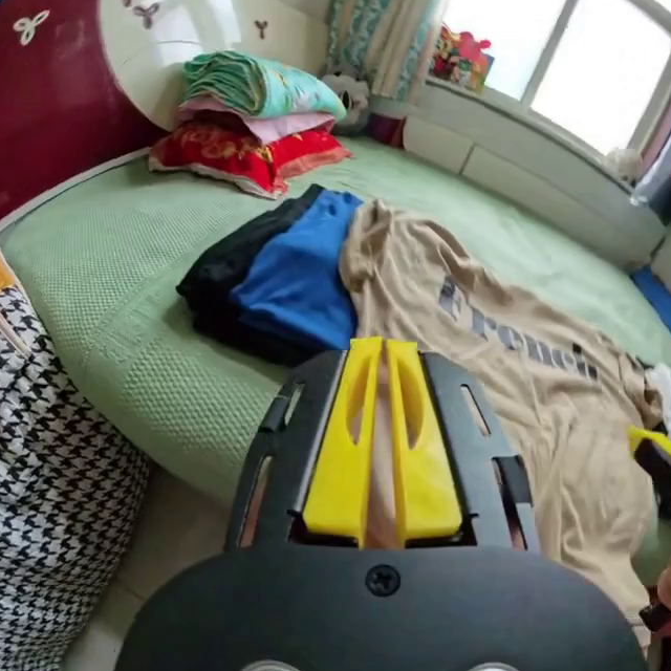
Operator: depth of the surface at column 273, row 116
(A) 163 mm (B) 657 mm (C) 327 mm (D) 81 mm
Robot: B
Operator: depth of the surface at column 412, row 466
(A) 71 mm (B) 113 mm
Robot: A
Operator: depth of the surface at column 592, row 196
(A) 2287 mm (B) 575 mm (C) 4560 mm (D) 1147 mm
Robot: D
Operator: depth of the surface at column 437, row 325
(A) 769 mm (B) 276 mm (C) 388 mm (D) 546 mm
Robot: C
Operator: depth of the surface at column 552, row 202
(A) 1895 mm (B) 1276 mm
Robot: B
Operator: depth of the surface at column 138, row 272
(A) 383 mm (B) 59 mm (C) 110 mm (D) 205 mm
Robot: A
